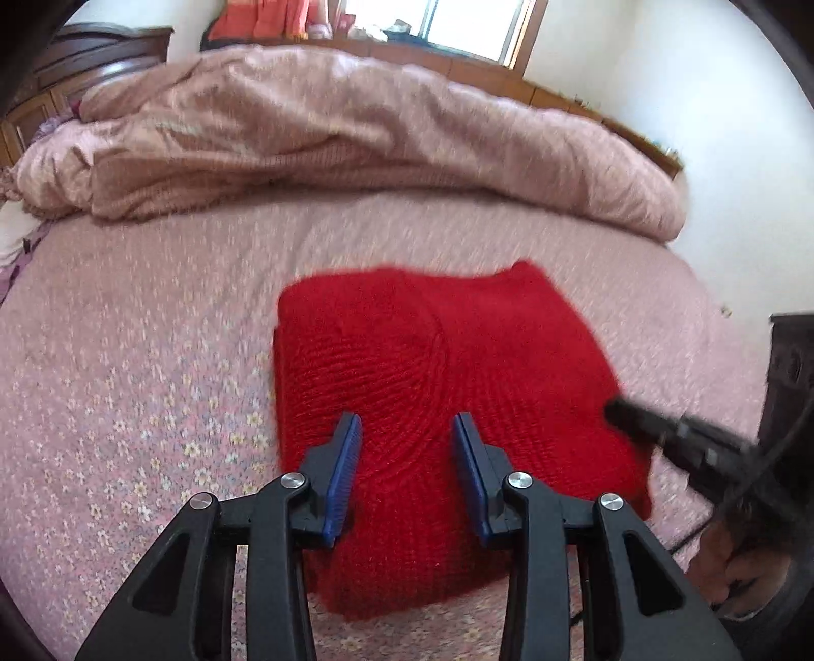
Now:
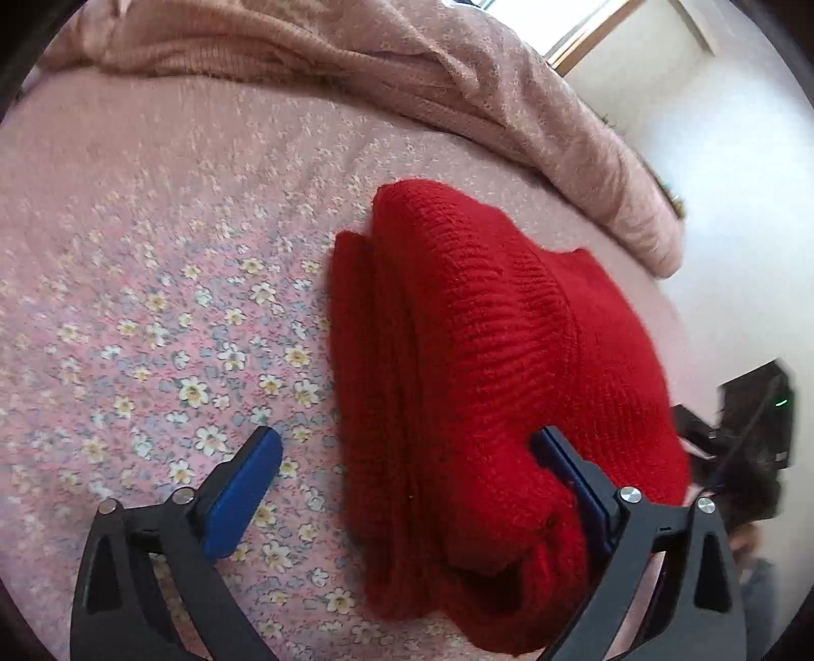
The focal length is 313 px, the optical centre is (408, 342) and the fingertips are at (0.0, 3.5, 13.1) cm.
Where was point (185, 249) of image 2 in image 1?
[182, 364]
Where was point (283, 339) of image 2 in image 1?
[244, 410]
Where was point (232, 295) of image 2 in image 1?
[212, 388]
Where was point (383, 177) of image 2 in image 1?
[322, 262]
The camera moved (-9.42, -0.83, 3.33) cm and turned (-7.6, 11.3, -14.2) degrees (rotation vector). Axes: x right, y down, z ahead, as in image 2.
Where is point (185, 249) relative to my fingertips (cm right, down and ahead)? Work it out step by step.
Same point in image 1: (182, 364)
Lens distortion: too large to triangulate
Estimated depth ~ 12.2 cm
Right of the camera ~ -11.1 cm
Down from the camera ~ -4.6 cm
From the fingertips = (right, down, depth) - fingertips = (-11.1, -4.6, 12.2) - (0.0, 3.5, 13.1) = (-11.1, -8.1, -0.9) cm
Between the fingers? no
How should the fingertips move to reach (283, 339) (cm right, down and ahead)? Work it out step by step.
Same point in image 1: (244, 410)
Lens distortion: too large to triangulate
Estimated depth ~ 12.9 cm
Right of the camera ~ -5.5 cm
Down from the camera ~ -0.1 cm
From the fingertips = (right, down, depth) - fingertips = (-5.5, -0.1, 12.9) - (0.0, 3.5, 13.1) = (-5.5, -3.6, -0.2) cm
Between the fingers? no
